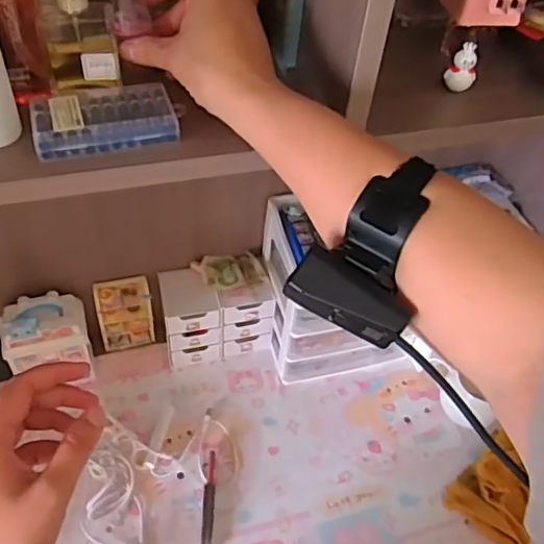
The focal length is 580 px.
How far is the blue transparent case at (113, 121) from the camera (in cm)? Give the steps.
Endpoints: (30, 130), (175, 110)
Physical size ≈ 10.7 cm
Apparent size = √((175 - 30)² + (130 - 110)²) = 146 px
Depth = focal length · physical size / apparent size = 580 · 10.7 / 146 = 42.5 cm
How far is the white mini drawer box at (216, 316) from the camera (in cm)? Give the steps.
Endpoints: (162, 311), (274, 311)
Physical size ≈ 17.0 cm
Apparent size = 274 - 162 = 112 px
Depth = focal length · physical size / apparent size = 580 · 17.0 / 112 = 88.0 cm
